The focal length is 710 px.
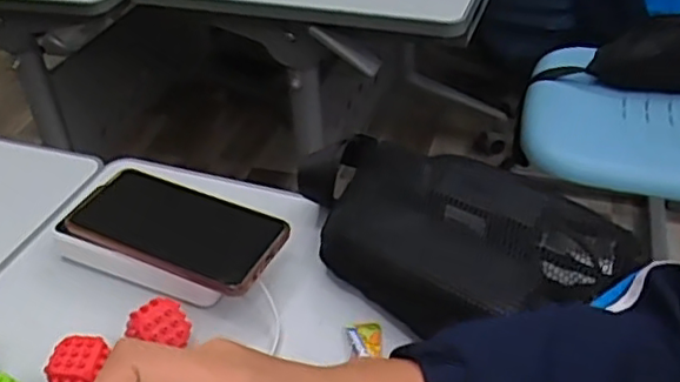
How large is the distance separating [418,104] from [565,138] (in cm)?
48.9

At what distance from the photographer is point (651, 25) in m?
1.268

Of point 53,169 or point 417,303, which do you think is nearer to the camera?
point 417,303

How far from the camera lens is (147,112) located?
1.954 meters

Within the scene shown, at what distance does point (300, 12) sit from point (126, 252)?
20.80 inches

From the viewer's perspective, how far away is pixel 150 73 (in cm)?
185.2

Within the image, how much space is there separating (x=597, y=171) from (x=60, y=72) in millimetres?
1407

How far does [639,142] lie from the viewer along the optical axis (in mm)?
1169

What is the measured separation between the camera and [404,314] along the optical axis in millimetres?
492

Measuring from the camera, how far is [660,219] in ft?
4.885

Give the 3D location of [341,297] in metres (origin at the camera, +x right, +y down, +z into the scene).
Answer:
(0.001, 0.077, 0.522)

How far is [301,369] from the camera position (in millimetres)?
312

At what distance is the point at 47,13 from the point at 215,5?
11.10 inches

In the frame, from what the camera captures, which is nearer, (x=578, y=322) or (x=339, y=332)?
(x=578, y=322)

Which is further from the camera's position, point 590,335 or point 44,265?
point 44,265

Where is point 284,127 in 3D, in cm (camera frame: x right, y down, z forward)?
(-13.1, -14.9, 164.3)

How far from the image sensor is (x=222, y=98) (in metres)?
1.883

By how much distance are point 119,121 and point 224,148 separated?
0.427 metres

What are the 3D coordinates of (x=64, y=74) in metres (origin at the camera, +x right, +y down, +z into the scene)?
(-0.750, -0.316, 1.872)

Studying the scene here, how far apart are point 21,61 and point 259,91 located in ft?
1.738

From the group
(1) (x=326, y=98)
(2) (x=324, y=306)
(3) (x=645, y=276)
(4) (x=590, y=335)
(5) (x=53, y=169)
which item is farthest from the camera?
(1) (x=326, y=98)

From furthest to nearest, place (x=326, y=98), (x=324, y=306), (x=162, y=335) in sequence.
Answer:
(x=326, y=98), (x=324, y=306), (x=162, y=335)

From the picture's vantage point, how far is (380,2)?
1.068 m
